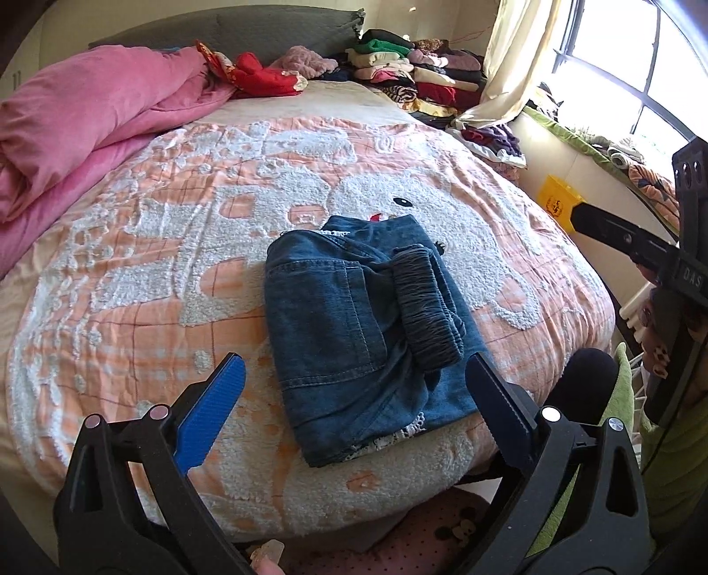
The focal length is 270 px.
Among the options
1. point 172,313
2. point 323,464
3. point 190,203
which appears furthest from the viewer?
point 190,203

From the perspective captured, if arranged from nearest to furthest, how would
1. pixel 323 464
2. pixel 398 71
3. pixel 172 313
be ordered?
pixel 323 464, pixel 172 313, pixel 398 71

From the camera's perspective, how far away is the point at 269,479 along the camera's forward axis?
15.7 cm

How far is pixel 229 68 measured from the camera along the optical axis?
752 mm

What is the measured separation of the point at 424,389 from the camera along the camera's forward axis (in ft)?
0.598

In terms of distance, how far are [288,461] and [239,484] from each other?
44 millimetres

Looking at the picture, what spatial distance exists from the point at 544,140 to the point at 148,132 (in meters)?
2.054

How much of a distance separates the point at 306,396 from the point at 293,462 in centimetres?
6.0

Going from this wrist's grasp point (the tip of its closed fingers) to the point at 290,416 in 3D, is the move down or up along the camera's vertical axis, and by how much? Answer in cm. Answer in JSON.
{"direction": "down", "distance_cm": 5.7}

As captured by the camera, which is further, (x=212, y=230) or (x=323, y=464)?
(x=212, y=230)

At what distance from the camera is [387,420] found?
6.20 inches

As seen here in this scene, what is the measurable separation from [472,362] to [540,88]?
232.1 centimetres

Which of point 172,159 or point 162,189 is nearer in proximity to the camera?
point 162,189

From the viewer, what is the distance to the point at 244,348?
8.12 inches

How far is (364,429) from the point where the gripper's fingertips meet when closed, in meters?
0.061

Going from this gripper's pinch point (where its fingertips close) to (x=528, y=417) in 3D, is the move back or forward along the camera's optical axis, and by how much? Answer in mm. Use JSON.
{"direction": "back", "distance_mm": 69}

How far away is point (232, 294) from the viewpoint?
0.773 ft

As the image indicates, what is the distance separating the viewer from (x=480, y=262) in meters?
0.330

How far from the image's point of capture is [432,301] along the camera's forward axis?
20.0cm

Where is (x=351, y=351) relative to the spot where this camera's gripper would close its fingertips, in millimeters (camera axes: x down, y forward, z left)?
(13, 53, 1)

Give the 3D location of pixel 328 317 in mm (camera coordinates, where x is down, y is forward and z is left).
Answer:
(25, 195, 18)

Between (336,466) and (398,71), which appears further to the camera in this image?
(398,71)

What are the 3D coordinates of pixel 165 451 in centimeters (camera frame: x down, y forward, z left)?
(4.3, 4.7, 4.8)

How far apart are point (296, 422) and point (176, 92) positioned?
36.03 inches

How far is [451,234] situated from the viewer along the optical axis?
0.353 meters

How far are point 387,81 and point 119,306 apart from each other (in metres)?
1.800

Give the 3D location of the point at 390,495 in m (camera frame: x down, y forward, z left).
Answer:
(0.182, 0.179, -0.032)
